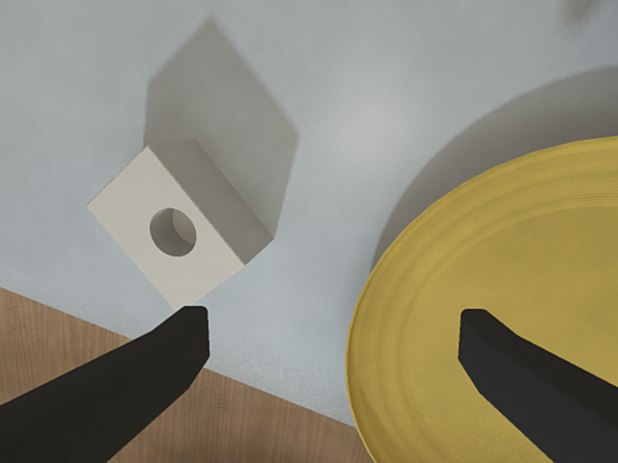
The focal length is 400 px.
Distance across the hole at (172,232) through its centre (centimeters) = 2.3 centimetres
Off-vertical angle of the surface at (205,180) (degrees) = 0°
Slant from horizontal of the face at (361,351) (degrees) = 31°
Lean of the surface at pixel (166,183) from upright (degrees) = 90°
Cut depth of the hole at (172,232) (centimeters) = 1.9 centimetres
